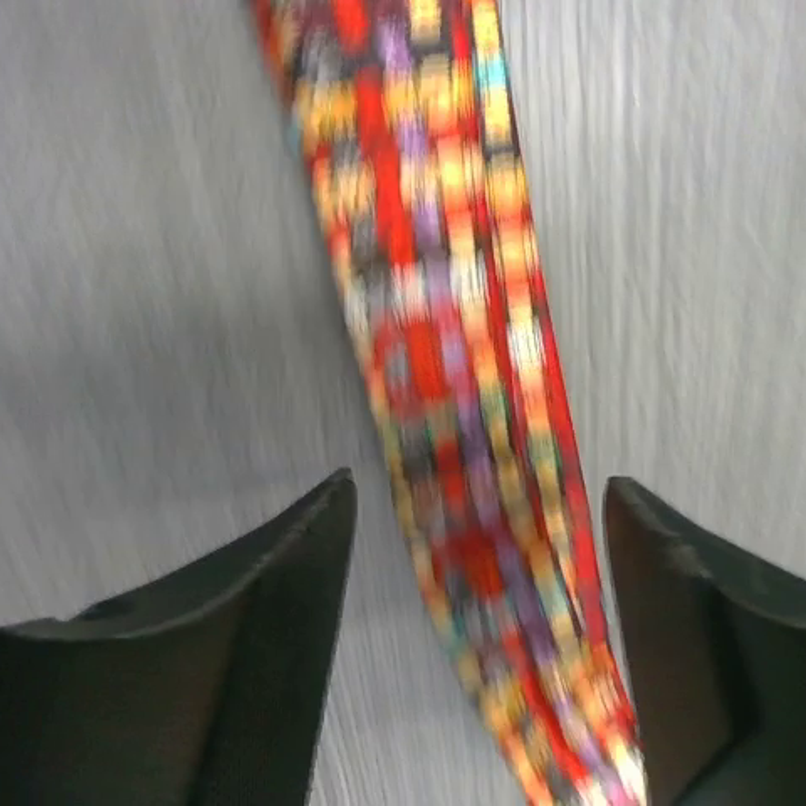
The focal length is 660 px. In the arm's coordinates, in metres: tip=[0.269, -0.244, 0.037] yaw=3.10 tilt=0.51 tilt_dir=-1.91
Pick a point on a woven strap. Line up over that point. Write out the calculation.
Woven strap: at (392, 84)
Spot straight below the gripper: (479, 469)
Offset right in the image ≈ -0.016 m
Offset up in the image ≈ 0.082 m
Image right, in the arm's axes = (cos(yaw), sin(yaw)) = (cos(3.10), sin(3.10)) = (-0.999, 0.042)
Image up, in the arm's axes = (-sin(yaw), cos(yaw)) = (-0.042, -0.999)
Move = offset right * image right + offset up * image up = -0.016 * (-0.999, 0.042) + 0.082 * (-0.042, -0.999) = (0.013, -0.083) m
Target = tip + move = (0.269, -0.244) + (0.013, -0.083) = (0.282, -0.327) m
Length of the move = sqrt(0.013^2 + (-0.083)^2) = 0.084 m
Lined up before moving (within 0.02 m)? 0.084 >= 0.02, so no
